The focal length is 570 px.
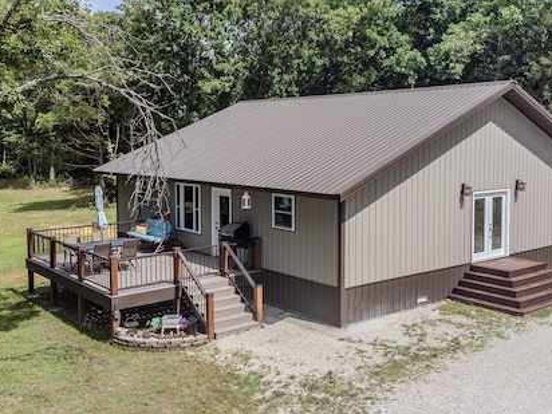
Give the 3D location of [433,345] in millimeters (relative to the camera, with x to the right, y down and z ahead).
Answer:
(2915, 2554, 10446)

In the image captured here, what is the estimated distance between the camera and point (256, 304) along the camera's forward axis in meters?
11.8

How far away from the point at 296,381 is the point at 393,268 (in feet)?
14.2

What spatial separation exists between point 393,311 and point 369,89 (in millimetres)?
21767

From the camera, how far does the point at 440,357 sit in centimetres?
982

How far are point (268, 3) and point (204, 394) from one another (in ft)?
89.5

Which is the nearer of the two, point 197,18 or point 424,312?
point 424,312

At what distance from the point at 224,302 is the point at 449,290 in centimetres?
548

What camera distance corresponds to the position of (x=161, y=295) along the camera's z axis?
38.6 ft

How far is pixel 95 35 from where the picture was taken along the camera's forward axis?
923 centimetres

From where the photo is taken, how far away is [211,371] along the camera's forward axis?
31.1 ft

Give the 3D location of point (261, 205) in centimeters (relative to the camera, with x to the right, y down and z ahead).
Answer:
(-33, -3, 1355)

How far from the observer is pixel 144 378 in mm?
9287

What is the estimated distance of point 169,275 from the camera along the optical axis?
12500 millimetres

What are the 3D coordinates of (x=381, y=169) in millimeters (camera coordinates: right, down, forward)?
(2089, -744, 11257)

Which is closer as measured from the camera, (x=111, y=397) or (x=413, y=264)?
(x=111, y=397)

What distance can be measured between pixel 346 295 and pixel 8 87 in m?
7.12

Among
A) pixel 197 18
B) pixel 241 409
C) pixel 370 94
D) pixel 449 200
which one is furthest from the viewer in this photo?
pixel 197 18

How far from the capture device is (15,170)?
50.9 meters

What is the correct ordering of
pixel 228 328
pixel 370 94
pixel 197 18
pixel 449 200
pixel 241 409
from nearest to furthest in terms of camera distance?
1. pixel 241 409
2. pixel 228 328
3. pixel 449 200
4. pixel 370 94
5. pixel 197 18

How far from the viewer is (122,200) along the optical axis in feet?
63.1

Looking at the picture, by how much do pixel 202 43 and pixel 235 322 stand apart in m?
22.3
